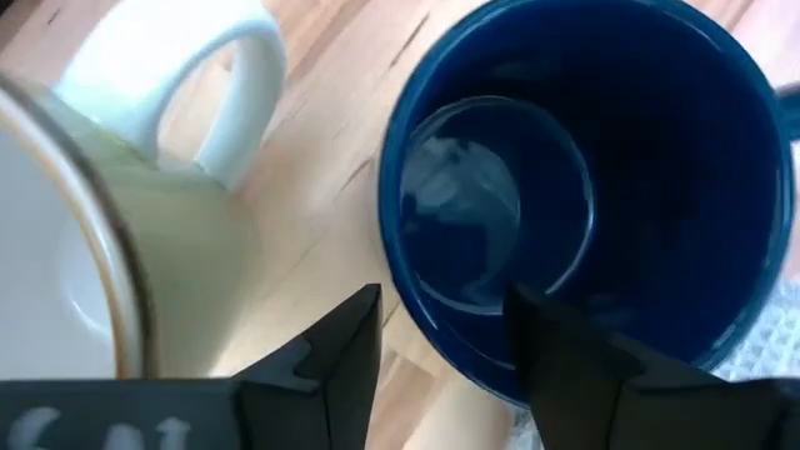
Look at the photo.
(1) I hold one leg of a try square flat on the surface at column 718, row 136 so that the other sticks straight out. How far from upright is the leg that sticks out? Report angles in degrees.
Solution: 81°
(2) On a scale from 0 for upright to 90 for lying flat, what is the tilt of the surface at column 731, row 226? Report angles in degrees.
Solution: 8°
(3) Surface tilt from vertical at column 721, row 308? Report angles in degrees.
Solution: 9°
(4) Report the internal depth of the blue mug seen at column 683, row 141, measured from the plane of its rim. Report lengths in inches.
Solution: 2.8 inches
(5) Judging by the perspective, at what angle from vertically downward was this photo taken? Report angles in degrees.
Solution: 8°
